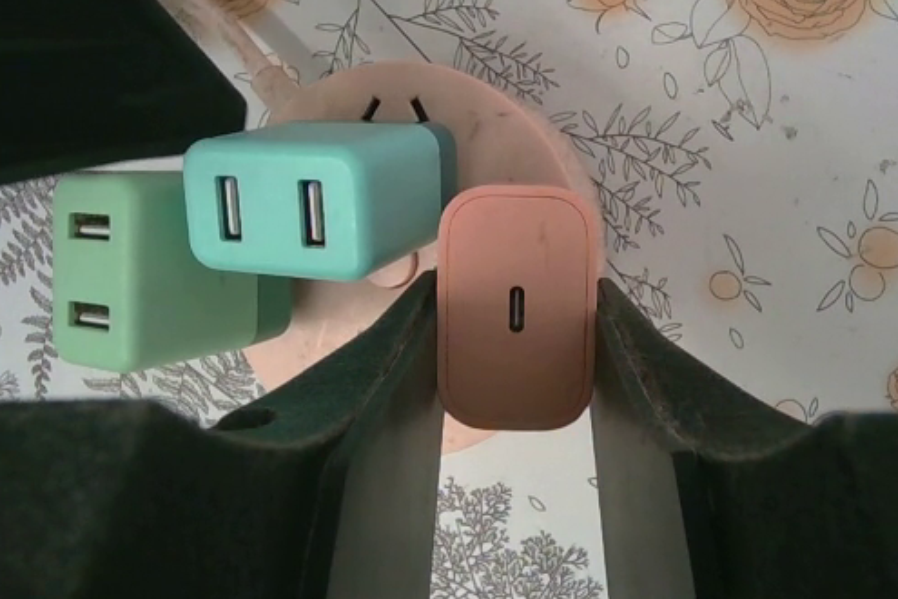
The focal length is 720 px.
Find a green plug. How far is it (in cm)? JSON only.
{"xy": [146, 278], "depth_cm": 13.6}
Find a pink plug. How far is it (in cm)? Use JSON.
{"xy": [516, 260], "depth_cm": 12.1}
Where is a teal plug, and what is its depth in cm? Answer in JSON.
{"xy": [309, 206], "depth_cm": 12.9}
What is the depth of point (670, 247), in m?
0.199
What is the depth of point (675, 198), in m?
0.199
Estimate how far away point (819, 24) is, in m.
0.193
